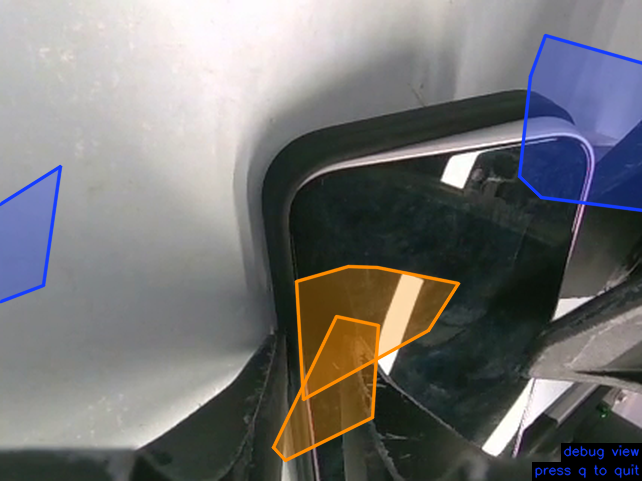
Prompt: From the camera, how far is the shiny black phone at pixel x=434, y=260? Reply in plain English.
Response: Its depth is about 5.5 in.

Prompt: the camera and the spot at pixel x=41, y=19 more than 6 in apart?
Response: no

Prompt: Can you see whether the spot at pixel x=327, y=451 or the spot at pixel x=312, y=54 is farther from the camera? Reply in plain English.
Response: I think the spot at pixel x=327, y=451.

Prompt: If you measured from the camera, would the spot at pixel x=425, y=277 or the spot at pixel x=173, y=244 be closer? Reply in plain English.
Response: The spot at pixel x=173, y=244 sits closer.

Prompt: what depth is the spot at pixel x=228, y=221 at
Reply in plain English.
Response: It's 4.8 in away.

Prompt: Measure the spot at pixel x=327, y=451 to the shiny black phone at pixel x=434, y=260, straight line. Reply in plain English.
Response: Looks like 2.6 in.

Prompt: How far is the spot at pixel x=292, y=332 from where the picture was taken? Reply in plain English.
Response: 5.5 in or so.

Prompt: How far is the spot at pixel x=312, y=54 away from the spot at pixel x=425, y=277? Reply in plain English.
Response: approx 2.3 in

